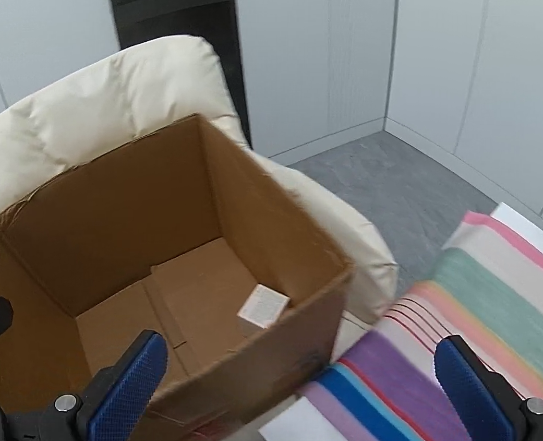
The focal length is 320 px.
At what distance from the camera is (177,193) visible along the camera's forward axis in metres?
0.415

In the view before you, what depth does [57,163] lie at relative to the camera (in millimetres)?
447

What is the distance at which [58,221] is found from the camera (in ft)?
1.070

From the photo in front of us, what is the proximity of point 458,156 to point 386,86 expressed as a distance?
484 mm

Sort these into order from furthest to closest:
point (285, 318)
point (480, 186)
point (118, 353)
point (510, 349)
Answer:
1. point (480, 186)
2. point (118, 353)
3. point (510, 349)
4. point (285, 318)

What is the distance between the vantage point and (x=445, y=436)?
0.775ft

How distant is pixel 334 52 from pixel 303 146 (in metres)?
0.427

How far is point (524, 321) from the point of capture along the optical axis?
0.309 meters

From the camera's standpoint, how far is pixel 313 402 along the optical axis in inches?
11.31

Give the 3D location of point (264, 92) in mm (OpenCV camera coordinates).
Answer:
(-30, -464, 1102)

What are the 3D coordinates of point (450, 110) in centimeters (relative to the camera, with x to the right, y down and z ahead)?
(73.8, -47.5, 114.3)

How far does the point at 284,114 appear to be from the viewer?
3.948 ft

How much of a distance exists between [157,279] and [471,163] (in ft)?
4.197

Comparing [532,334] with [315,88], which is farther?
[315,88]

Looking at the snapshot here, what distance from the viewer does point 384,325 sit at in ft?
1.123

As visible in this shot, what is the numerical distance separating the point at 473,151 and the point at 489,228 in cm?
89.6

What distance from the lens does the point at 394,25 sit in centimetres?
117.4

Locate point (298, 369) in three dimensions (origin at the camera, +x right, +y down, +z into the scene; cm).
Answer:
(2.3, 13.9, 27.8)

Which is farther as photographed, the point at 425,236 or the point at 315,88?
the point at 315,88

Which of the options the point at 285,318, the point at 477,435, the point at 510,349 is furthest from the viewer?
the point at 510,349

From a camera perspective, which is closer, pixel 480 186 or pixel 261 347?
pixel 261 347

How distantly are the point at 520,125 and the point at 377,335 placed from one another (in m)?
1.069

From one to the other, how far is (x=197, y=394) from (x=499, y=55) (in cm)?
128.4
